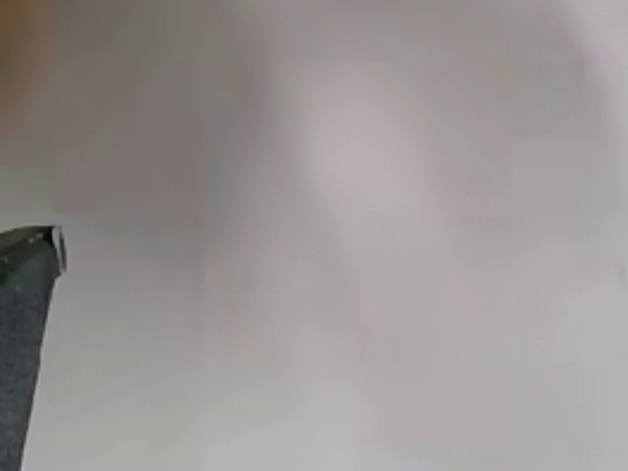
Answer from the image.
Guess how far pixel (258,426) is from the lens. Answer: About 4.9 inches
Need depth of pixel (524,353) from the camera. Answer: About 4.8 inches
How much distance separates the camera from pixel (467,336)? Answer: About 4.8 inches
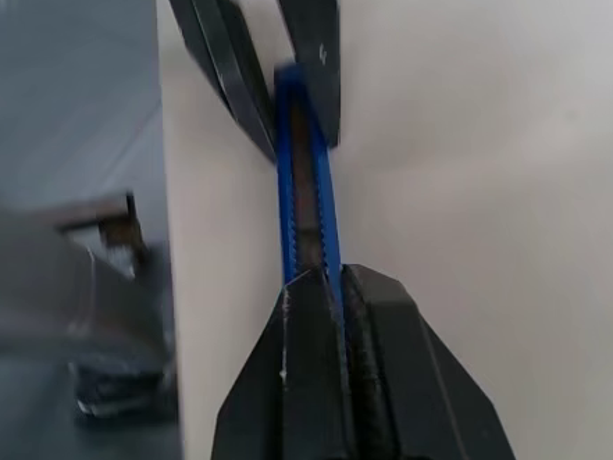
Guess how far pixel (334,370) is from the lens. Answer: About 2.6 inches
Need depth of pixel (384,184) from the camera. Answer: About 6.2 inches
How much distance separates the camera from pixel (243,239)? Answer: About 6.0 inches
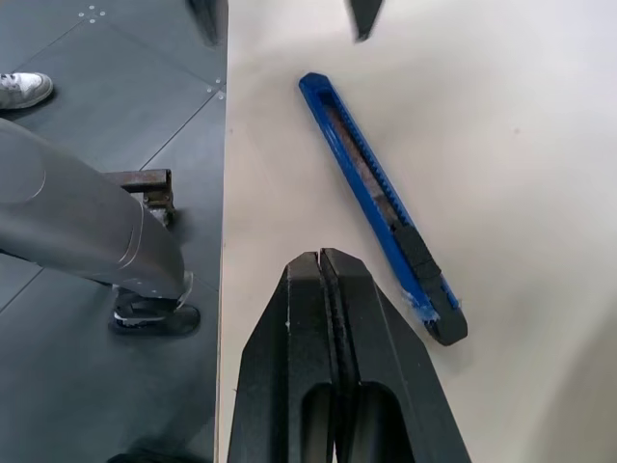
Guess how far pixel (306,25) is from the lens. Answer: About 7.2 inches
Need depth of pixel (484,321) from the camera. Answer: About 5.2 inches
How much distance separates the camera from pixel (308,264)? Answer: About 3.4 inches
